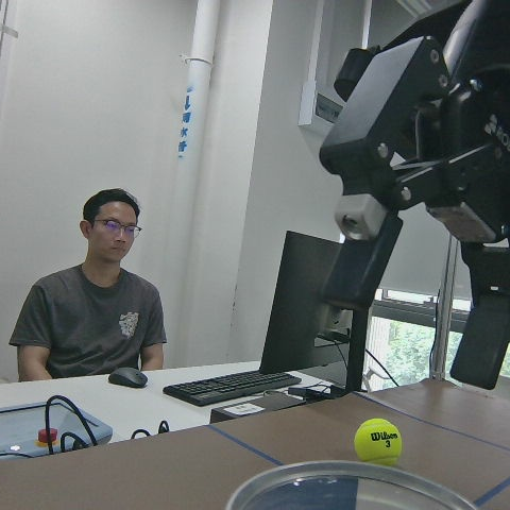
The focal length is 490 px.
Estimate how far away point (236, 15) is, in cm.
255.2
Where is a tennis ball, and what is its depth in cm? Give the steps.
Position in the image: (377, 441)
Edges: (354, 441), (401, 441)
Size in the image = 401 - 354 = 47 px
Actual size ≈ 6.7 cm
Depth = focal length * actual size / size in the image = 490 * 6.7 / 47 = 69.9 cm
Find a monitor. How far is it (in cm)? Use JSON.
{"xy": [309, 335], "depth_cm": 117.6}
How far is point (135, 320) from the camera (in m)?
1.751
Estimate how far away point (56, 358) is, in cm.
157.0
